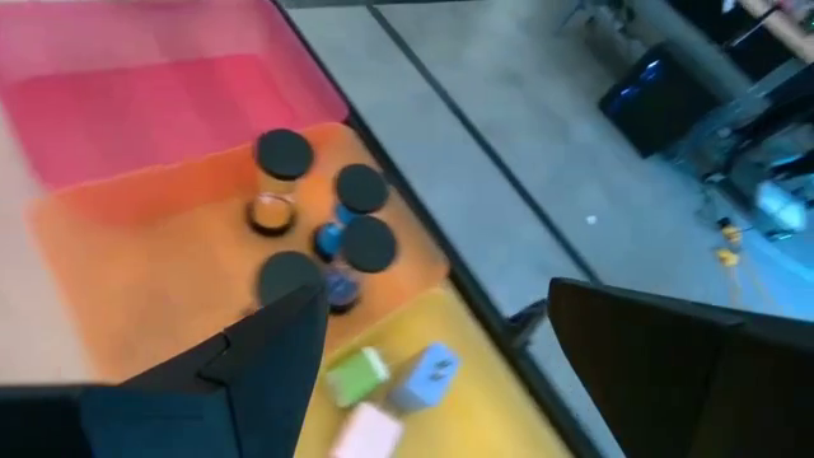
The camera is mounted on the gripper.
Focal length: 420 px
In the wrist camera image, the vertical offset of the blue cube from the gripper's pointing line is 6.7 inches down.
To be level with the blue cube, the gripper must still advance 6.0 inches.
